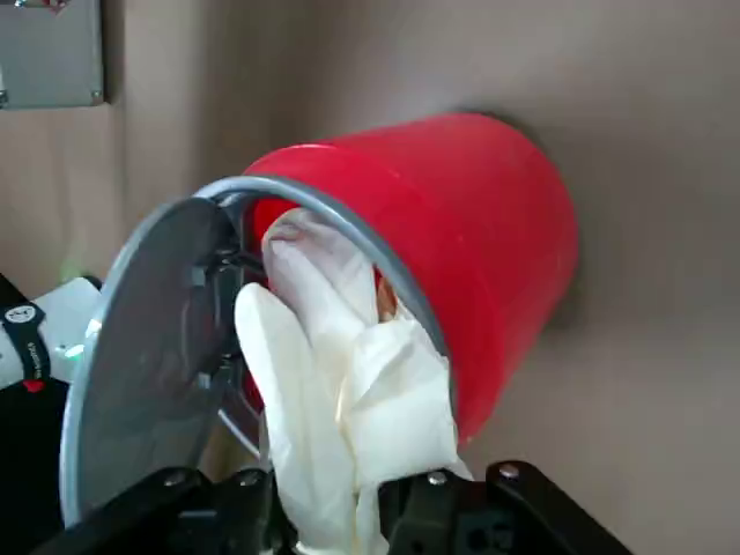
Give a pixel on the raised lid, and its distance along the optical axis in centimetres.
(145,360), 17.1 centimeters
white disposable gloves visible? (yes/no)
yes
